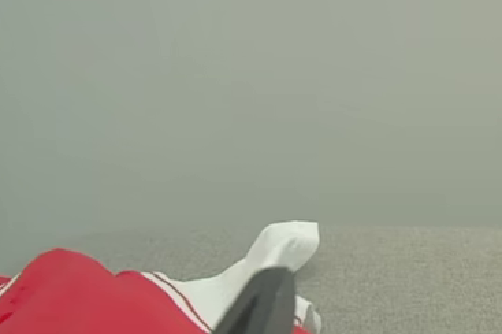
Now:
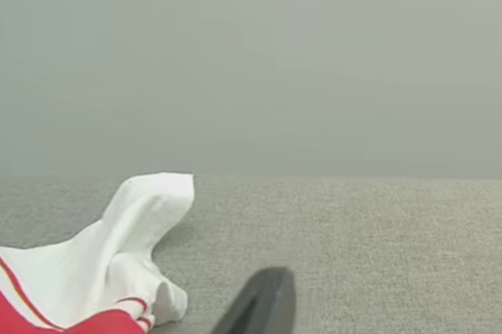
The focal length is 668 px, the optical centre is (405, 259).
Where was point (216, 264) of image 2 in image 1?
[338, 295]
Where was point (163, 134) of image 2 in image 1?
[258, 190]
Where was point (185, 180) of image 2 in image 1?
[312, 226]
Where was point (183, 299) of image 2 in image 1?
[319, 320]
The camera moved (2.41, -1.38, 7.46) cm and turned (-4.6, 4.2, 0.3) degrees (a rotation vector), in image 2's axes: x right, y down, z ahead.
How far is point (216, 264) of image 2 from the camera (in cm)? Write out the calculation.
In image 1: (338, 295)
Lens distortion: small
With the camera's turn undone = (338, 295) rotated by (4.6, -4.2, -0.3) degrees = (288, 242)
Parallax in x = 288 - 216 = 72 px
Pixels from centre = 288 - 405 = -117 px
Depth = (focal length · move right - pixels from centre · move ahead) / parallax = (668 · 2.41 - (-117) · 7.46) / 72 = (1609.88 - (-872.82)) / 72 = 2482.7 / 72 = 34.5 cm
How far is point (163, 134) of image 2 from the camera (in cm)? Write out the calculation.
In image 1: (258, 190)
Lens distortion: small
With the camera's turn undone = (258, 190) rotated by (4.6, -4.2, -0.3) degrees = (203, 134)
Parallax in x = 203 - 163 = 40 px
Pixels from centre = 203 - 405 = -202 px
Depth = (focal length · move right - pixels from centre · move ahead) / parallax = (668 · 2.41 - (-202) · 7.46) / 40 = (1609.88 - (-1506.92)) / 40 = 3116.8 / 40 = 77.9 cm
